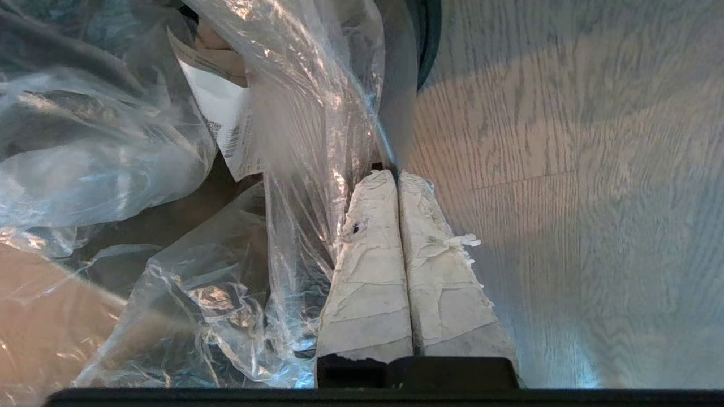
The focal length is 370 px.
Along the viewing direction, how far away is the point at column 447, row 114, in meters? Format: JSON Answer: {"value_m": 0.400}
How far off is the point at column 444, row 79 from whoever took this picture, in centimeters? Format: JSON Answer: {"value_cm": 37.8}
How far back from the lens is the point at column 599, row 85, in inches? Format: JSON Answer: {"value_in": 14.3}
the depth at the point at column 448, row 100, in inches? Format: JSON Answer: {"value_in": 15.4}
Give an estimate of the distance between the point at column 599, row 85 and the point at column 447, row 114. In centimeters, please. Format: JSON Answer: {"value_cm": 15.1}
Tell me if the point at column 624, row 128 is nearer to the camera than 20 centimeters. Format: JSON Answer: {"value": false}
